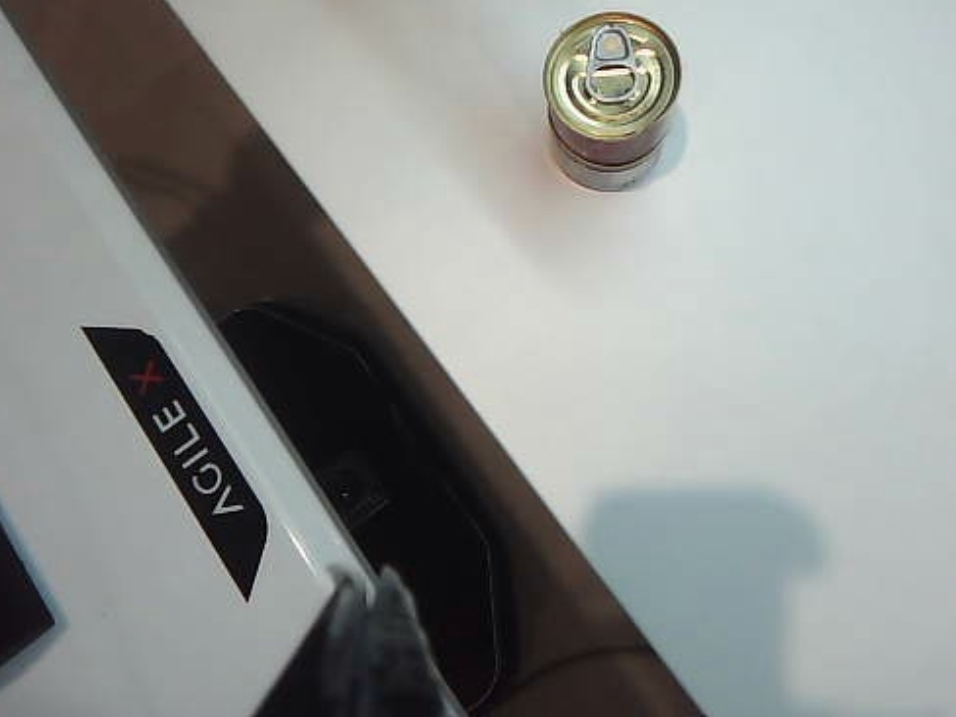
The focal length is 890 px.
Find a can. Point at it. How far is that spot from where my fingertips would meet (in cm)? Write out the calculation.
Where the fingertips would meet: at (374, 590), depth ≈ 9.6 cm
Can: at (614, 69), depth ≈ 35.5 cm
Forward = object depth - fingertip depth = 35.5 - 9.6 = 25.9 cm
Right of the fingertips ≈ 7.1 cm
Down from the fingertips ≈ -10.7 cm
Straight-line distance = √(forward² + right² + down²) = √(25.9² + 7.1² + (-10.7)²) = 28.9 cm
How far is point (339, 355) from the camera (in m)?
1.080
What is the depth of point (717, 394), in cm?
39.0
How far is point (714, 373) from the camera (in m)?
0.392
